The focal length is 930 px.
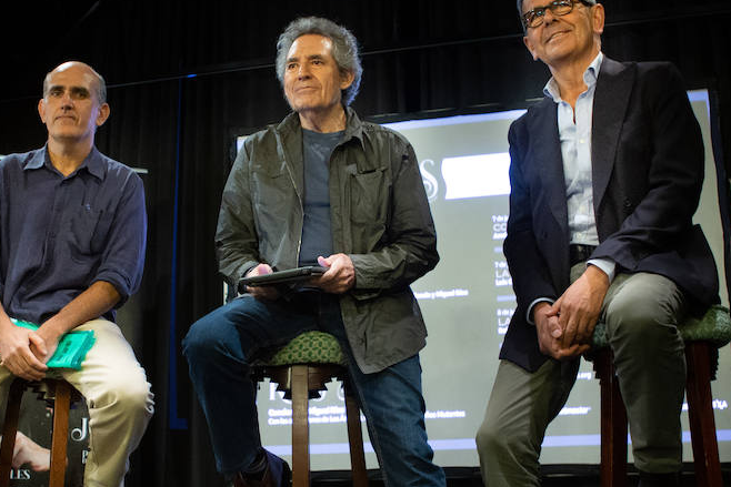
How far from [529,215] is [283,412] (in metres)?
2.39

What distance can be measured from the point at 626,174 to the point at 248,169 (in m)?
1.09

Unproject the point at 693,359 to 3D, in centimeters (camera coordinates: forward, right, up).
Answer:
(206, 72, -26)

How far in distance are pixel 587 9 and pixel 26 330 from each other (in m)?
1.73

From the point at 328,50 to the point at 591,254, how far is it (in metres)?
1.01

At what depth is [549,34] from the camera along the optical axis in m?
2.43

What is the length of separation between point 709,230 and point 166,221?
2.74 metres

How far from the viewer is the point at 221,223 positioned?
2.75 metres

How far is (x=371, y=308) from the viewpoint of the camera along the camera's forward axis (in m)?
2.41

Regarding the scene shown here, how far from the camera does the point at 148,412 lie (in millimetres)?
2610

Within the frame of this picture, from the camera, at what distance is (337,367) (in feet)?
7.93

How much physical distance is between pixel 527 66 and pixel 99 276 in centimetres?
288

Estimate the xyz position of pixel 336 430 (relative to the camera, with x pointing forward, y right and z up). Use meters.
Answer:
(4.33, -0.14, -0.88)

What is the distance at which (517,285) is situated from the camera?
2293mm

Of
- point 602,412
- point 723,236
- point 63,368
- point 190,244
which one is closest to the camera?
point 602,412

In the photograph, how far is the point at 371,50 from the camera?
15.8ft

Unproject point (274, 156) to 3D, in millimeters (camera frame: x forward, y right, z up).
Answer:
(2700, -265, 253)

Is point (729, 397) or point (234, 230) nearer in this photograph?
point (234, 230)

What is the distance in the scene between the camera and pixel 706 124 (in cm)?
416

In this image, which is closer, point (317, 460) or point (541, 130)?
point (541, 130)

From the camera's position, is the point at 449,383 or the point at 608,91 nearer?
the point at 608,91

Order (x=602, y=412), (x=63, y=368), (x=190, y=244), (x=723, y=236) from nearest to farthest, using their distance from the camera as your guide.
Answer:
(x=602, y=412) → (x=63, y=368) → (x=723, y=236) → (x=190, y=244)

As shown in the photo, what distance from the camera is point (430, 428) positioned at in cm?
424
